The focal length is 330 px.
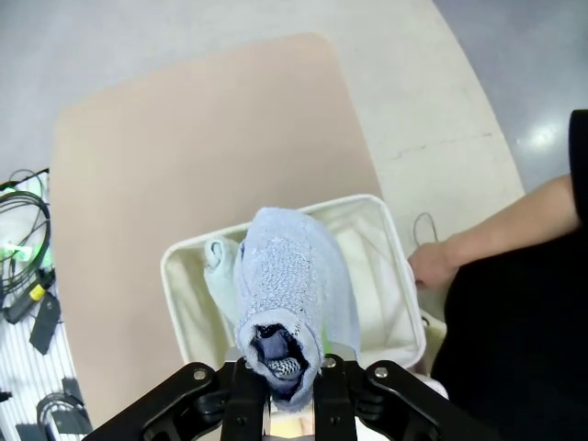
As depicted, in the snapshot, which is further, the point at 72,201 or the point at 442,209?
the point at 442,209

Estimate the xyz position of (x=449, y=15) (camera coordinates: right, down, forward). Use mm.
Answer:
(996, -1367, 1673)

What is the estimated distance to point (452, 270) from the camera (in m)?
0.514

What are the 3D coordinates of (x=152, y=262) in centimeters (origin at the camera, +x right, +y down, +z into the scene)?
(-23.0, 5.6, 50.1)

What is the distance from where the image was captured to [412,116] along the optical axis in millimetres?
1484

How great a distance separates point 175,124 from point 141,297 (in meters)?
0.300

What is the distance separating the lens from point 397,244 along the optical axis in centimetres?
38.8

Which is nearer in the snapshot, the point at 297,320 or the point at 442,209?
the point at 297,320

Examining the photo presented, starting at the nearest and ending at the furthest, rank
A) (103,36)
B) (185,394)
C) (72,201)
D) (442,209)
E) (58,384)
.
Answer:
(185,394)
(72,201)
(58,384)
(442,209)
(103,36)

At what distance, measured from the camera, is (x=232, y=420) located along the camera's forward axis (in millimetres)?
79

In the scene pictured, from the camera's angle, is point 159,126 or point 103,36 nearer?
point 159,126

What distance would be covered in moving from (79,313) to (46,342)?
27.1 centimetres

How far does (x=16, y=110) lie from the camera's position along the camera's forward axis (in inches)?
58.44

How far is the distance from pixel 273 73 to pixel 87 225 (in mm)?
431

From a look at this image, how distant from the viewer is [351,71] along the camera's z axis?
4.999 ft

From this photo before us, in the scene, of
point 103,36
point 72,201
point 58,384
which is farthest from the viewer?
point 103,36

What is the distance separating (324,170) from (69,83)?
1.838 metres

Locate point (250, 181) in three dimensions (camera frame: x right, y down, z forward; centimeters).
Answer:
(-7.1, -7.3, 52.3)

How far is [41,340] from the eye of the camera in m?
0.598

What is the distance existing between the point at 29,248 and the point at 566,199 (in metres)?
1.006

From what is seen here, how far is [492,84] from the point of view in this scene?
1582mm

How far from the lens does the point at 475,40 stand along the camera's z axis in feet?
5.390

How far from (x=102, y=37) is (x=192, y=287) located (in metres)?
1.975
